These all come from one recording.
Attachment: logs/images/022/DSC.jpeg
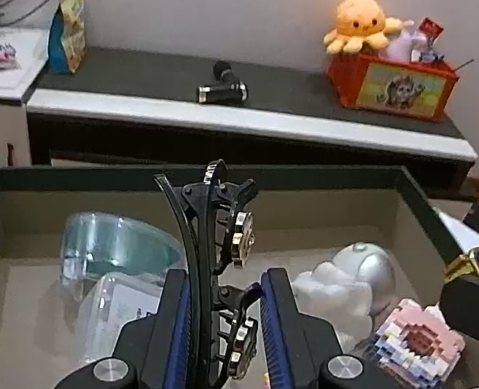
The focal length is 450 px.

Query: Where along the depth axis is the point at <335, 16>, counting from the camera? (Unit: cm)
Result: approximately 121.8 cm
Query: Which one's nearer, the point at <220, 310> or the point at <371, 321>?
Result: the point at <220, 310>
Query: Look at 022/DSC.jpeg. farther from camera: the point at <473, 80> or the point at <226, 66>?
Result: the point at <473, 80>
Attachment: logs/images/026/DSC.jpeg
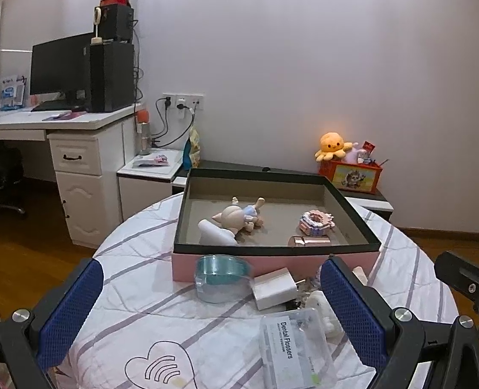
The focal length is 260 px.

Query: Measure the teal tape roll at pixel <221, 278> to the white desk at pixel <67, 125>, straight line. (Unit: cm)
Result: approximately 109.7 cm
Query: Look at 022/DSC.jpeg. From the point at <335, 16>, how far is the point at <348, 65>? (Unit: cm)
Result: approximately 17.5 cm
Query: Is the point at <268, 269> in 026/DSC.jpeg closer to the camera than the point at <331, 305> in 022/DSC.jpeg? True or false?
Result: false
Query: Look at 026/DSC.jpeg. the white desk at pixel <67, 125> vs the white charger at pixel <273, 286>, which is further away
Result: the white desk
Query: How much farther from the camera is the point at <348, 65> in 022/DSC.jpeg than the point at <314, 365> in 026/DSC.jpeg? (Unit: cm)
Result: 96.3 cm
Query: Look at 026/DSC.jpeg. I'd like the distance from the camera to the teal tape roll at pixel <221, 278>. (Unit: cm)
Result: approximately 27.6 cm
